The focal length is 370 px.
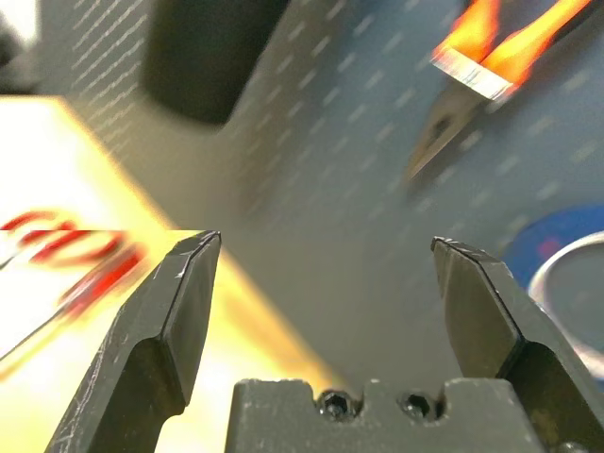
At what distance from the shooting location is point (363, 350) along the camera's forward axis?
31.4 cm

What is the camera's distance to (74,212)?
40.8cm

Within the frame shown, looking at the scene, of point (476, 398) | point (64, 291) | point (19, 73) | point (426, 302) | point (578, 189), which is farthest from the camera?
point (19, 73)

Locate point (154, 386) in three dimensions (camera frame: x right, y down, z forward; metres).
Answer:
(-0.031, 0.035, 0.081)

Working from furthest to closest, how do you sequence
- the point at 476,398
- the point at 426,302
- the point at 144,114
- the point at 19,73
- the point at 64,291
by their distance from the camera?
the point at 19,73 → the point at 144,114 → the point at 64,291 → the point at 426,302 → the point at 476,398

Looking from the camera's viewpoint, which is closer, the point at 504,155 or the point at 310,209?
the point at 504,155

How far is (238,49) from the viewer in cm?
21.1

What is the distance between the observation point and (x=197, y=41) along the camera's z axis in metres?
0.205

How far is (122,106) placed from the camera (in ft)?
1.494

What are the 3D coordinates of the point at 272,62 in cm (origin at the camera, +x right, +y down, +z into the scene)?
(-2.0, -12.9, 29.9)

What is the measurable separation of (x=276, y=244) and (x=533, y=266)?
0.680 feet

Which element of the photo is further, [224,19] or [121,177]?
[121,177]

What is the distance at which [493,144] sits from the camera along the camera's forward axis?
0.703 ft

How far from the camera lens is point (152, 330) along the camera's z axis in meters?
0.077

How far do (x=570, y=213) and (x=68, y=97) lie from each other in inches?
24.23

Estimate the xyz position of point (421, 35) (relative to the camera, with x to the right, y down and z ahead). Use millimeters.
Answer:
(75, -113, 223)

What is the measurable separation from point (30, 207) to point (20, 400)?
0.699 feet

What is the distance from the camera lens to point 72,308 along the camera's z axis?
324 millimetres

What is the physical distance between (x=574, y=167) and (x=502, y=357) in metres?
0.160

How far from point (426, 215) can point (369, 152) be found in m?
0.059

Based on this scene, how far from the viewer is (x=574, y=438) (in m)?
0.067

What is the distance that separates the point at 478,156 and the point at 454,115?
33mm

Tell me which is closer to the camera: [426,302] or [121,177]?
[426,302]
